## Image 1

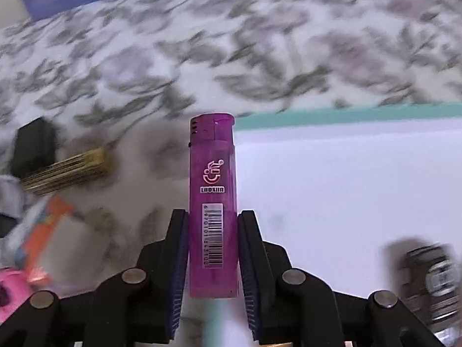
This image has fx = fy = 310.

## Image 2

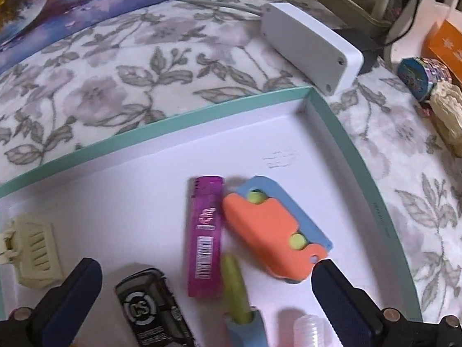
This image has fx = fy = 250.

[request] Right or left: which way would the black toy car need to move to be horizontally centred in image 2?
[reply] Right.
